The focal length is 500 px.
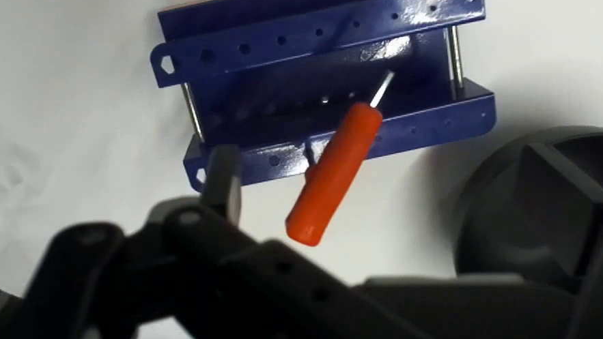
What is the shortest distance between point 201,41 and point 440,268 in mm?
271

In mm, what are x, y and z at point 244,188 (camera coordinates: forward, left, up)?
(398, 45, -15)

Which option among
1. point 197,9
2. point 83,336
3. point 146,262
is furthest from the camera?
point 197,9

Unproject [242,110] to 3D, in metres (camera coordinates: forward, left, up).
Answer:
(0.365, 0.043, 0.043)

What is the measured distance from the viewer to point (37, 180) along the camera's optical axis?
0.39m

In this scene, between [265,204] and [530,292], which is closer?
[530,292]

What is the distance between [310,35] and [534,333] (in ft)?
0.83

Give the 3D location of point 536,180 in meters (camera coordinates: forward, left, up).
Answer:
(0.147, -0.068, -0.003)

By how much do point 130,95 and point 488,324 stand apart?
340mm

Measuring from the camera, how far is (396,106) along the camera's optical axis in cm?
34.2

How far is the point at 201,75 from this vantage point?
0.31 metres

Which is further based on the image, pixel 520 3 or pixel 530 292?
pixel 520 3

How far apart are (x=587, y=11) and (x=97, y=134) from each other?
375mm

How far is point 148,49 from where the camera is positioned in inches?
14.31

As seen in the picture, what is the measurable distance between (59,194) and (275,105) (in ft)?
0.62

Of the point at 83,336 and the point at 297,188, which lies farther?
the point at 297,188

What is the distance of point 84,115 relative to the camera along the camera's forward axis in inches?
14.87

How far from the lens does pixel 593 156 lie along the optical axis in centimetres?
37.8

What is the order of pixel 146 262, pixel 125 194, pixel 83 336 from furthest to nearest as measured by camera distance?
1. pixel 125 194
2. pixel 146 262
3. pixel 83 336

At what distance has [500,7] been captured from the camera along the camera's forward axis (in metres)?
0.36

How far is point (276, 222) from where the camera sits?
0.41 metres

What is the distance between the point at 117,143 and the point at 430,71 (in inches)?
9.51

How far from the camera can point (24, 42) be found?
359mm
